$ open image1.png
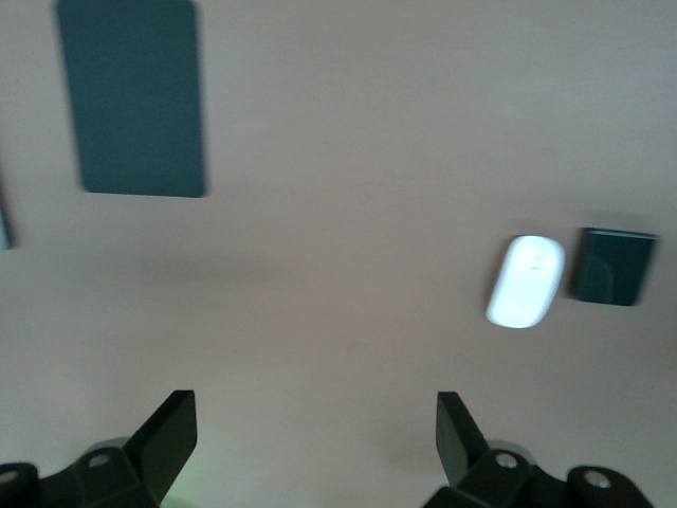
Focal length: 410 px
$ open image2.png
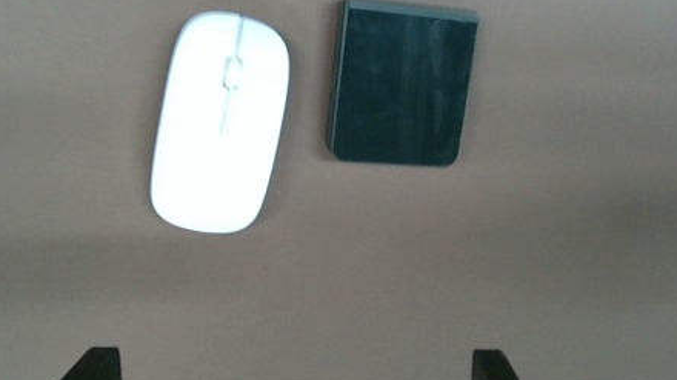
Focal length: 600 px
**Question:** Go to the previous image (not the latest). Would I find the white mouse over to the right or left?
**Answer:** right

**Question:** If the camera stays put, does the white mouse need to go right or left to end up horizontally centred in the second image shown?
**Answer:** right

